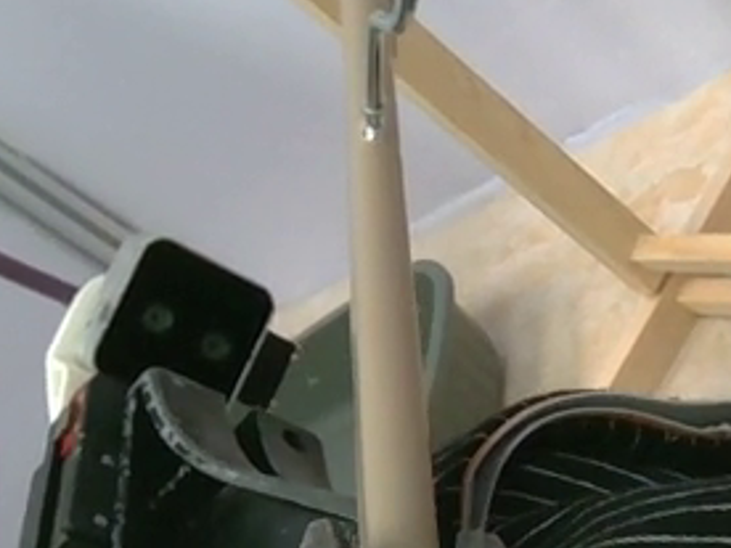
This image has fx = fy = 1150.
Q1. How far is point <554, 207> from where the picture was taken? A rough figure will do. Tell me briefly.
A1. Point <554, 207> sits about 489 mm away.

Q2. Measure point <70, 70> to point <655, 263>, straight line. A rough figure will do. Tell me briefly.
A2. Estimated: 500 mm.

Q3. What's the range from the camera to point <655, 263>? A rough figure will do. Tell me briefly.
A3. That's 493 mm.

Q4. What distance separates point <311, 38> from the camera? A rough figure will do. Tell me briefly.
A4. It's roughly 739 mm from the lens.

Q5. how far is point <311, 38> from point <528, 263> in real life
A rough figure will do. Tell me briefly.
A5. Straight line: 199 mm.

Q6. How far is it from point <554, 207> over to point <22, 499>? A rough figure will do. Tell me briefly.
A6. Around 542 mm, point to point.

